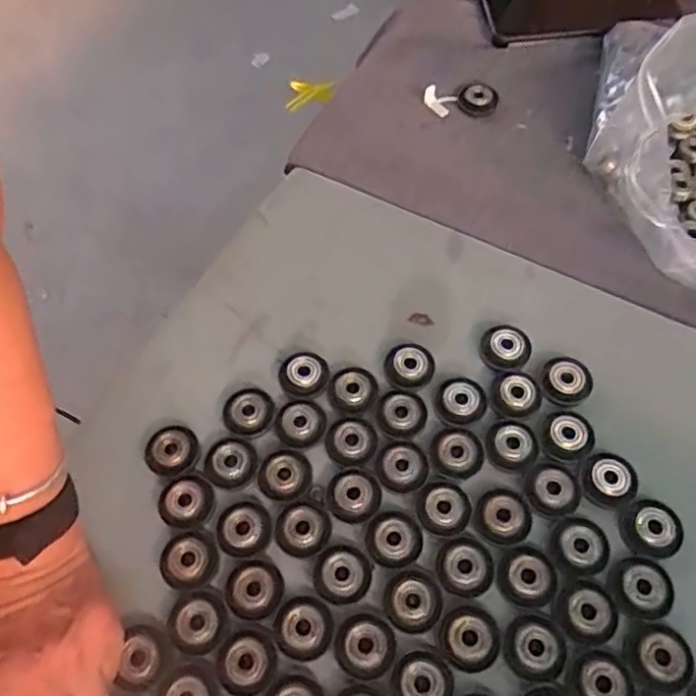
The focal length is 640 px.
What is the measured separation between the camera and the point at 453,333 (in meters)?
0.431

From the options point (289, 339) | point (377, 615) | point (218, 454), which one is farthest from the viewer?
point (289, 339)

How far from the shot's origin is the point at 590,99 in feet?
1.700

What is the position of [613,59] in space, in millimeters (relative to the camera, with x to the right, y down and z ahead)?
(217, -235, 524)

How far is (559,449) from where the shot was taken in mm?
385

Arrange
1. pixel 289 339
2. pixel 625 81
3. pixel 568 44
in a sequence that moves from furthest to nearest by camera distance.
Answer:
pixel 568 44 > pixel 625 81 > pixel 289 339

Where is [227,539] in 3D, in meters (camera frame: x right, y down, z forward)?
(-0.068, 0.108, 0.364)

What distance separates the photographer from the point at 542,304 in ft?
1.445

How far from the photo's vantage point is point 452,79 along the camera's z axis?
0.529 metres

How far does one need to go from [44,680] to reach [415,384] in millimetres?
250

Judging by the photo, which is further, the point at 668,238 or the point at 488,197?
the point at 488,197

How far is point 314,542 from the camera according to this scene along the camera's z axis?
366mm

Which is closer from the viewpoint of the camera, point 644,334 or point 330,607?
point 330,607

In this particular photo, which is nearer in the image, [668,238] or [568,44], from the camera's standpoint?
[668,238]

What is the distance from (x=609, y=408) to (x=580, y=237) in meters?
0.135

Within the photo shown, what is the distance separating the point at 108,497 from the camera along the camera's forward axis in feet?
1.250

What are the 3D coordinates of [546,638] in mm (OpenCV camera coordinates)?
(102, 150, 332)

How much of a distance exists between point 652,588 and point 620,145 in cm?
30.3

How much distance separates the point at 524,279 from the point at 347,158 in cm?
17.3

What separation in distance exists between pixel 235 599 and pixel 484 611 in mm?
135

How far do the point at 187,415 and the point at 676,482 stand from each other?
11.69 inches

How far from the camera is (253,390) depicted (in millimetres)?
412

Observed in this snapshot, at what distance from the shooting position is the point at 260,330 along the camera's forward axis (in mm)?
441
